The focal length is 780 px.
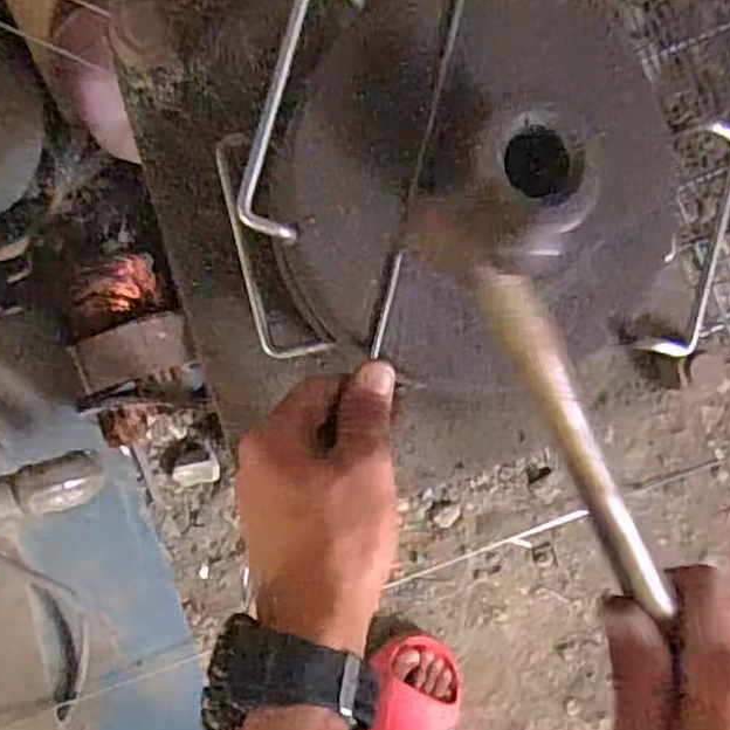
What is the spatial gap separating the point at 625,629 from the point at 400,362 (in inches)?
8.20

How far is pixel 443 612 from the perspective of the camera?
36.20 inches

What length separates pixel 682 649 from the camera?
295 millimetres

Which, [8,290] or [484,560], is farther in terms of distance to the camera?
[484,560]

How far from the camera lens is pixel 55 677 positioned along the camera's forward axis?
0.796 meters

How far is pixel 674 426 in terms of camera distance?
984 mm

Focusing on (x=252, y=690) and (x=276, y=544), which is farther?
(x=276, y=544)

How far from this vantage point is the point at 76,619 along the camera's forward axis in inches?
31.00

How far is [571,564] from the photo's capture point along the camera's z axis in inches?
37.87

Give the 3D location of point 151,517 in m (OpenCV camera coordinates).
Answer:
(-0.231, 0.166, 0.837)

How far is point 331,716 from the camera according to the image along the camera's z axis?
26.6cm

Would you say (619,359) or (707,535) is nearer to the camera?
(619,359)

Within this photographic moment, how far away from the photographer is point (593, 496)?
28.1 cm

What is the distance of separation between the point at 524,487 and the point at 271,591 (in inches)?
27.25

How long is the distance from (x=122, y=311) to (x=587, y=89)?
0.442 metres

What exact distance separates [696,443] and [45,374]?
0.777m

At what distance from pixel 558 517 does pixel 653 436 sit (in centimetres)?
15.7

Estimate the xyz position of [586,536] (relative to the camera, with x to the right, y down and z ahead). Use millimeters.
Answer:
(273, 212, 964)

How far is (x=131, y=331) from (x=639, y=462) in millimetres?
632

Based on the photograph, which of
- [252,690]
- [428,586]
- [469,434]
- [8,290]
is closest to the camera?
[252,690]

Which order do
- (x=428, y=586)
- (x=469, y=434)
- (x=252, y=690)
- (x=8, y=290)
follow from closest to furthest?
(x=252, y=690)
(x=469, y=434)
(x=8, y=290)
(x=428, y=586)

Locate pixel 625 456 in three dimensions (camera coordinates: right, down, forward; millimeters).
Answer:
(323, 115, 976)

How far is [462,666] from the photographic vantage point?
92.2 centimetres
